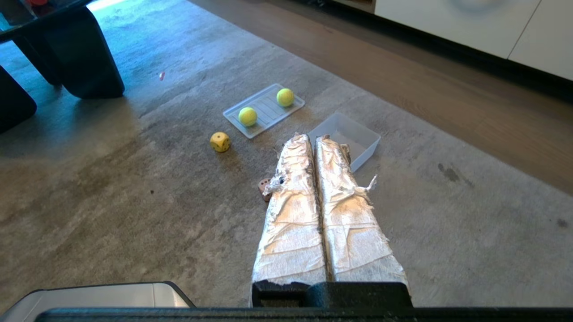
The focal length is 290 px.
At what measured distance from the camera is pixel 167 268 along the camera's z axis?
74.1cm

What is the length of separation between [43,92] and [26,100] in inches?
6.68

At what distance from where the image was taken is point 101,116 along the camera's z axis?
114.9cm

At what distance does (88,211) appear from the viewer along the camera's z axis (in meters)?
0.87

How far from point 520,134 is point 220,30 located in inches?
56.67

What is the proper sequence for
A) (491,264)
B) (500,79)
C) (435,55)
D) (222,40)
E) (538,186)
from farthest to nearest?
1. (222,40)
2. (435,55)
3. (500,79)
4. (538,186)
5. (491,264)

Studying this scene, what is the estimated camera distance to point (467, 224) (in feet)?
2.50

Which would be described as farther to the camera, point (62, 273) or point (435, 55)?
point (435, 55)

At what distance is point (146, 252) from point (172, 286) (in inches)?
14.22

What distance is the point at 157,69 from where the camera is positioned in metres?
1.35

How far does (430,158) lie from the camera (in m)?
0.90

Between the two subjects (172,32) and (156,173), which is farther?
(172,32)

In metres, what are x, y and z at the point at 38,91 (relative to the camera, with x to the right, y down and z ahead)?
(-1.130, -0.323, 1.293)

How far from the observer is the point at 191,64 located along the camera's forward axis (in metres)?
1.35

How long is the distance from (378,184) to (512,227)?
353mm

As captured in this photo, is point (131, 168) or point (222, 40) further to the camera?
point (222, 40)

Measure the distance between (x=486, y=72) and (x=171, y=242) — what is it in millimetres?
1325

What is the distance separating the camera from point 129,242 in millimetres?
795

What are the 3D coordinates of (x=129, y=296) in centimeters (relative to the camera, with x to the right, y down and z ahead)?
(-25.5, 21.5, 45.9)

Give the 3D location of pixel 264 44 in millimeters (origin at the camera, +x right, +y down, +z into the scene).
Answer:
(-117, -588, 1426)

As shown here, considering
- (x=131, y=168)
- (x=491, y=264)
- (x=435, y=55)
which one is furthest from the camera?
(x=435, y=55)

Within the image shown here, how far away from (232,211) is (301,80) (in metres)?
0.65

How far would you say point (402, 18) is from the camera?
1229 millimetres
